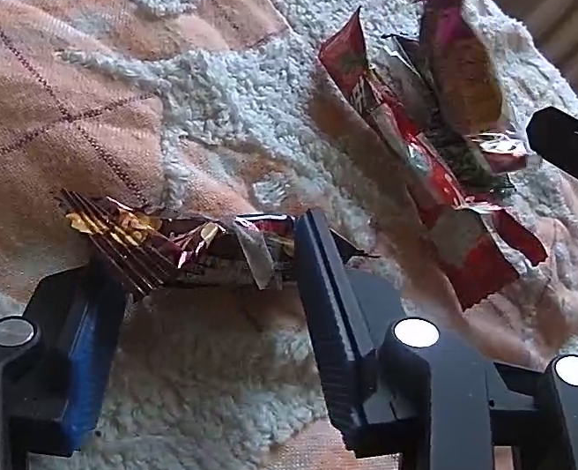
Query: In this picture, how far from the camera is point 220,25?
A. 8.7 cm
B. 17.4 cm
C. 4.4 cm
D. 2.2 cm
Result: B
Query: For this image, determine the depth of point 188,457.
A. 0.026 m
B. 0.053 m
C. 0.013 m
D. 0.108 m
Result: D
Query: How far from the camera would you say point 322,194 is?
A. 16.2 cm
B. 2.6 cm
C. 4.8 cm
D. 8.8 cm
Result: A
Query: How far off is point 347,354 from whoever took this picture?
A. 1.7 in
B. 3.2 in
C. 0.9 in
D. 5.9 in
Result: B
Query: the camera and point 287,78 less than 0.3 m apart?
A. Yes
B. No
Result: A
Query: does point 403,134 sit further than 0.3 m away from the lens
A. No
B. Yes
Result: A
